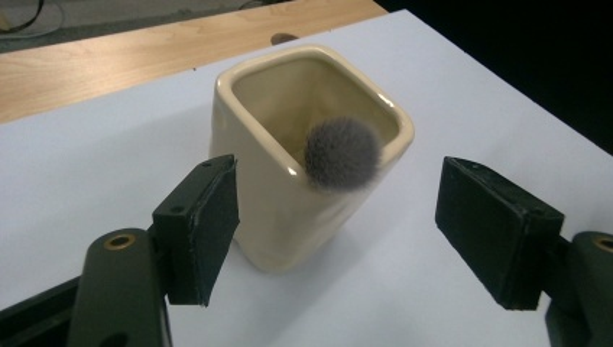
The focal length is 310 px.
Query: Estimate the camera's range to the soft grey-tufted brush at pixel <341, 153>.
Result: 10.1 centimeters
Query: Let me know the depth of the spot at pixel <42, 148>.
Result: 21.3 centimeters
Query: how far away is the spot at pixel <275, 314> from the camera in this shot
Result: 19.3 centimeters
